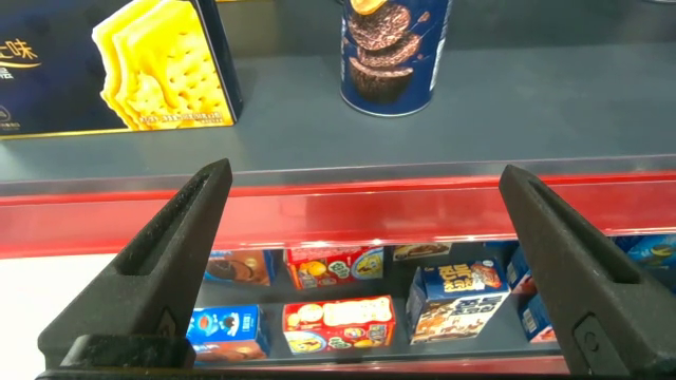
Need the farther of point [552, 270] and point [95, 149] from the camera. Answer: point [95, 149]
Is point [465, 286] nearer to the camera than point [235, 205], or the other way round? Answer: point [235, 205]
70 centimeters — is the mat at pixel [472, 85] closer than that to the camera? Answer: not in this picture
